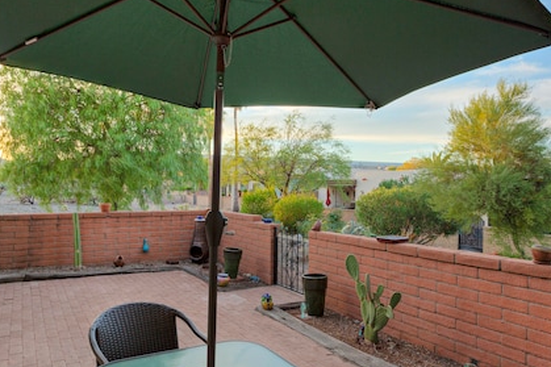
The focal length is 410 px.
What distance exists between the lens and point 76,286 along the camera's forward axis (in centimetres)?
589

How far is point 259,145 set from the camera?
16953 mm

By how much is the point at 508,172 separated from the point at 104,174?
9.16 m

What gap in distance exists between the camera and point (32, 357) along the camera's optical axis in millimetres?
3359

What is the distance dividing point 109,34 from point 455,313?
3146mm

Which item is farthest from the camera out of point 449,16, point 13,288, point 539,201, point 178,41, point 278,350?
point 539,201

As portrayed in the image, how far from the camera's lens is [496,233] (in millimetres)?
9367

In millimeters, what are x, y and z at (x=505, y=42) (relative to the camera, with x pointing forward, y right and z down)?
(1772, 968, -590)

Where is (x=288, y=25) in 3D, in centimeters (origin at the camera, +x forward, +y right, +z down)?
(209, 6, -79)

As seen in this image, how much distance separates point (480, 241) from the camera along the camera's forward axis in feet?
44.3

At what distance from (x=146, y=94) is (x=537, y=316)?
2.98m

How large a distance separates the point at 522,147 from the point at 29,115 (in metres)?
11.1

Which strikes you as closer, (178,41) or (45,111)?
(178,41)

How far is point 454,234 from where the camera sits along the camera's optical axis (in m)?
12.0

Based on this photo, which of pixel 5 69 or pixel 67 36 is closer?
pixel 67 36

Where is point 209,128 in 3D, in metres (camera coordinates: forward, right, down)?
(11.11, -1.78, -1.47)

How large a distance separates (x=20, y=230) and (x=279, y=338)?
5126 millimetres

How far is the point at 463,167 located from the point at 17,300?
9.47 meters

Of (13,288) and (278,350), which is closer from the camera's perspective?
(278,350)

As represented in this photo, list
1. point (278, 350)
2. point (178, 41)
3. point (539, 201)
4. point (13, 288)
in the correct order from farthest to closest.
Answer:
point (539, 201), point (13, 288), point (278, 350), point (178, 41)

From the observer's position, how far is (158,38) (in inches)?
84.7

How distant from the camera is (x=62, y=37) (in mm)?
2015

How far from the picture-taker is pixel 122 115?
9.69 meters
